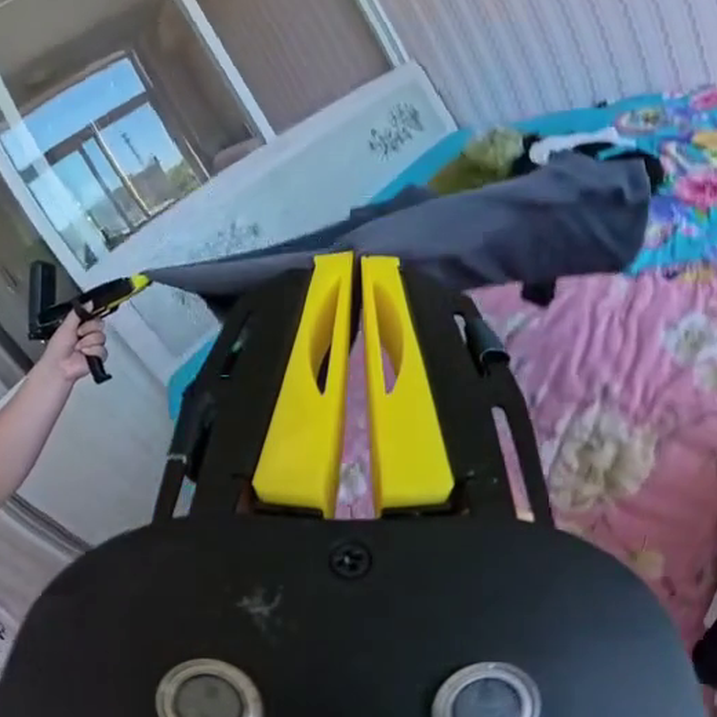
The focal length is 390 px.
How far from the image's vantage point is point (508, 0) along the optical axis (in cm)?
108.5

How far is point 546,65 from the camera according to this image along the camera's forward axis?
48.88 inches

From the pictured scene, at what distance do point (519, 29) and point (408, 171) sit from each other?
33.55 inches

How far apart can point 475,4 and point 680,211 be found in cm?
136.2

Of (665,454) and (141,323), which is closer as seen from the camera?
(665,454)

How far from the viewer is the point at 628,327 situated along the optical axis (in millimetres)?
590

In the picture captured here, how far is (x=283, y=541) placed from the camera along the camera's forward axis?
55 millimetres

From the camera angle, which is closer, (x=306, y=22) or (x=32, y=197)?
(x=32, y=197)

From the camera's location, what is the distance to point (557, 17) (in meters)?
1.027

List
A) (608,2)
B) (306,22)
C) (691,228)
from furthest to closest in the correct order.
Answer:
(306,22)
(608,2)
(691,228)

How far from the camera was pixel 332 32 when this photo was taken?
5.410 feet

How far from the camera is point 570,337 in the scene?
0.652 meters

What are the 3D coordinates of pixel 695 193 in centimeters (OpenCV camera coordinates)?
(82.3, -33.3, 65.9)

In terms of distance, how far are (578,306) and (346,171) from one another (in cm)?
125.2

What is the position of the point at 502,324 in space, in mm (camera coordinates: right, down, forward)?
(297, -61, 771)

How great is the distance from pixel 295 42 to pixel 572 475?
254.9cm

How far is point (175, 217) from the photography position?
1.274 metres

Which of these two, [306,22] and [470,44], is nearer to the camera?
[470,44]

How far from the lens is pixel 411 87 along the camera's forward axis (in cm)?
163.9

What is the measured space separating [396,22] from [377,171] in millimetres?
862

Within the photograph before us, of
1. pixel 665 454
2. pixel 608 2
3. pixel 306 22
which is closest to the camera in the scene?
pixel 665 454

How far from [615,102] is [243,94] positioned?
1.591 m

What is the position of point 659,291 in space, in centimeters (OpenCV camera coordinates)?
(57.2, -9.1, 59.9)
